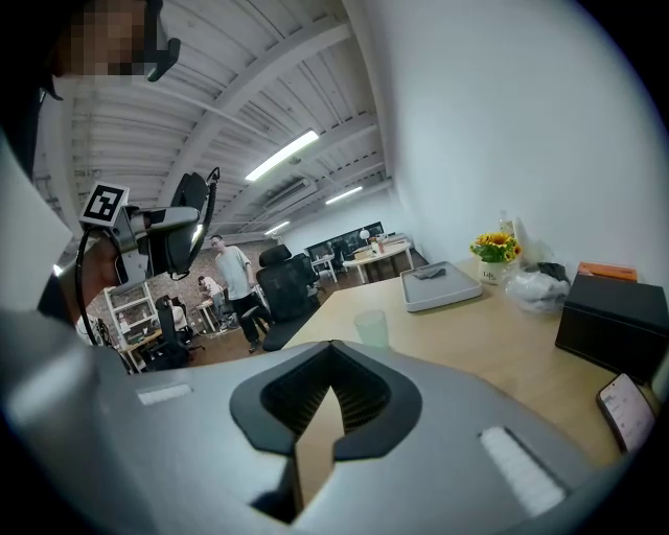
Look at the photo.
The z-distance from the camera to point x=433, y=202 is 5 ft.
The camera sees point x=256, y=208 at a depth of 14 ft.
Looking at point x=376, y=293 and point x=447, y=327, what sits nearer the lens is point x=447, y=327.
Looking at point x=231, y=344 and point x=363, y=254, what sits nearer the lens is point x=363, y=254.
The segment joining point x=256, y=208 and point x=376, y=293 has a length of 15 ft.
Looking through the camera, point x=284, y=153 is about 6 ft away.
